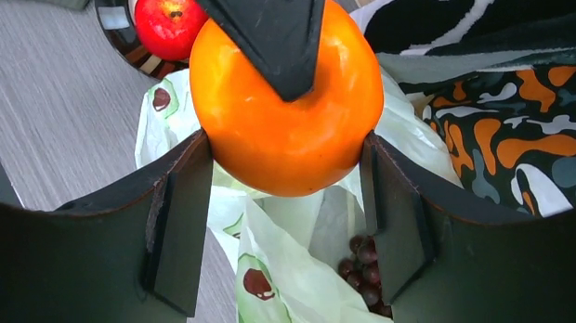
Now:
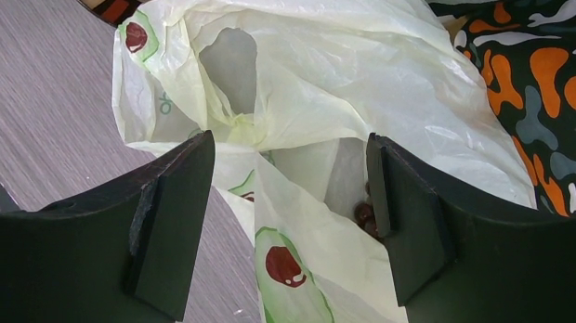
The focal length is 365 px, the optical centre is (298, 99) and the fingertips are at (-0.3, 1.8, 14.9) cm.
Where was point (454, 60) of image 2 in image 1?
[418, 128]
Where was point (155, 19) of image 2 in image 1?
[179, 86]
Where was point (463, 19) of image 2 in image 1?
[431, 97]
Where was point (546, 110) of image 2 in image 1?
[488, 169]
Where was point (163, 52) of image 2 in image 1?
[181, 112]
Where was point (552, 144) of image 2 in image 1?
[496, 198]
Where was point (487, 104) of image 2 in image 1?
[451, 167]
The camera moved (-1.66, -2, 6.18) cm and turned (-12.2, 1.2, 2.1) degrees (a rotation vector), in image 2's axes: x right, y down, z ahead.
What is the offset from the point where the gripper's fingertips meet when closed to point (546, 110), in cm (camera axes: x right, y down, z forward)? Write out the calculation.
In image 1: (488, 169)
Lens distortion: small
With the camera's turn undone = (488, 169) rotated by (12.2, -1.2, -2.1) degrees = (476, 83)
Disparity in x = 476 - 546 = -70 px
Pixels from centre = 476 - 298 = 178 px
Depth = (focal length * move right - pixels from centre * move ahead) / disparity = (365 * (-1.66) - 178 * 6.18) / (-70) = (-605.9 - 1100.04) / (-70) = -1705.94 / (-70) = 24.4 cm
Right of the camera ≈ 16.8 cm
Down from the camera ≈ 0.8 cm
From the fingertips = (right, down, depth) - fingertips = (16.8, 0.8, 24.4) - (-0.3, 1.8, 14.9) = (17.1, -1.0, 9.5) cm
Between the fingers? no
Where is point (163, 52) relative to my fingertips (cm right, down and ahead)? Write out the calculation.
In image 1: (181, 112)
Lens distortion: small
With the camera's turn undone = (181, 112) rotated by (12.2, -1.2, -2.1) degrees = (170, 38)
Disparity in y = 38 - 52 = -14 px
Pixels from centre = 38 - 99 = -61 px
Depth = (focal length * move down - pixels from centre * move ahead) / disparity = (365 * (-2) - (-61) * 6.18) / (-14) = (-730 - (-376.98)) / (-14) = -353.02 / (-14) = 25.2 cm
Right of the camera = (x - centre x) * depth / focal length = (163 - 298) * 25.2 / 365 = -9.3 cm
Down from the camera = (y - centre y) * depth / focal length = (52 - 99) * 25.2 / 365 = -3.2 cm
From the fingertips = (right, down, depth) - fingertips = (-9.3, -3.2, 25.2) - (-0.3, 1.8, 14.9) = (-9.0, -5.0, 10.3) cm
Between the fingers? no
